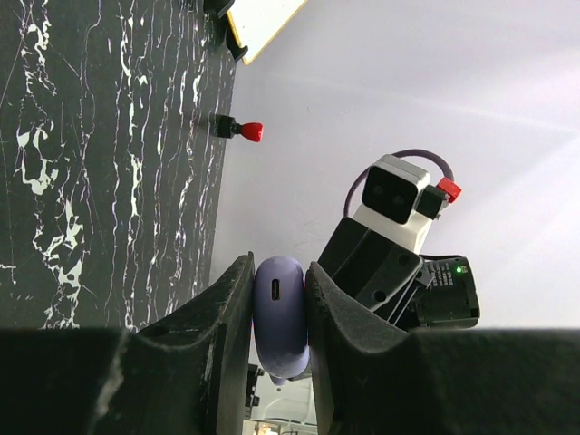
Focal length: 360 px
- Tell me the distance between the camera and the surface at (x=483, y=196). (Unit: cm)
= 75.0
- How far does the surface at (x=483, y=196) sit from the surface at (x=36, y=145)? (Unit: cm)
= 78.8
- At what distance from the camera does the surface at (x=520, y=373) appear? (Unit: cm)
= 3.1
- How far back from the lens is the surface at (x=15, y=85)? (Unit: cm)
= 18.5
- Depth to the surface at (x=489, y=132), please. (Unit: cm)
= 72.5
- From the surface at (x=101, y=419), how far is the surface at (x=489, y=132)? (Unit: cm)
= 84.5
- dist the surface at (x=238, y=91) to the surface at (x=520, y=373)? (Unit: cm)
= 77.3
